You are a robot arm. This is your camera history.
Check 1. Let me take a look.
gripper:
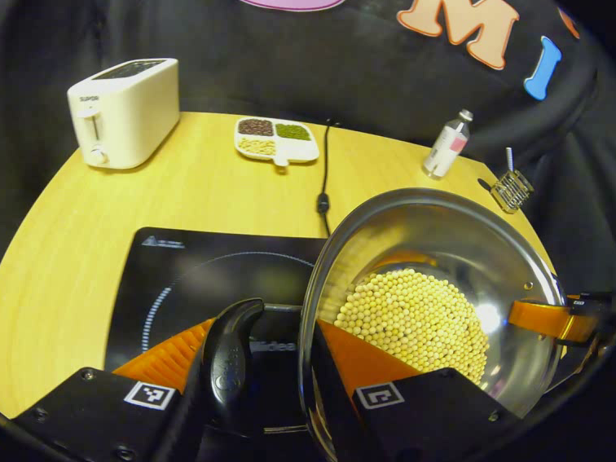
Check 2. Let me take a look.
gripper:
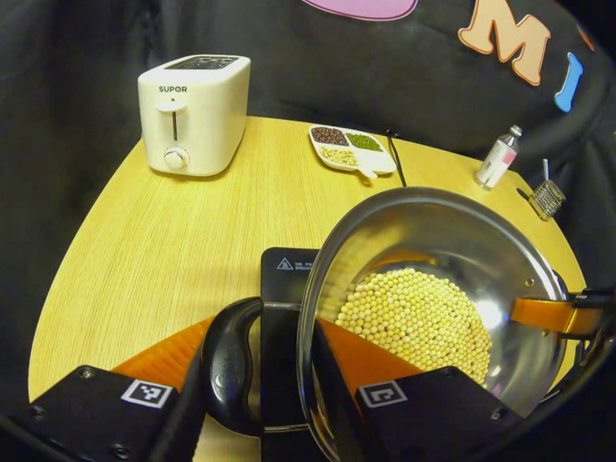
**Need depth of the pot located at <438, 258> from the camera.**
About 229 mm

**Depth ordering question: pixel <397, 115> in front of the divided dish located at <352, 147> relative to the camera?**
No

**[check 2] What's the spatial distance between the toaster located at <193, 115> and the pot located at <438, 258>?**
About 311 mm

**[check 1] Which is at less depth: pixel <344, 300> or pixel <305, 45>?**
Pixel <344, 300>

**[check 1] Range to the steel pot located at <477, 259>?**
About 216 mm

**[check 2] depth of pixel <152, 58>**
About 356 mm

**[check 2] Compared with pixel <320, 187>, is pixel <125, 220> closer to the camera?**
Yes

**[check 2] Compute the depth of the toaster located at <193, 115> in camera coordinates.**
About 247 mm

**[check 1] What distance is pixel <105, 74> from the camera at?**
About 240 mm

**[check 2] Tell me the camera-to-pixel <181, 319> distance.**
About 202 mm

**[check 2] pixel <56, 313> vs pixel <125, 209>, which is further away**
Pixel <125, 209>

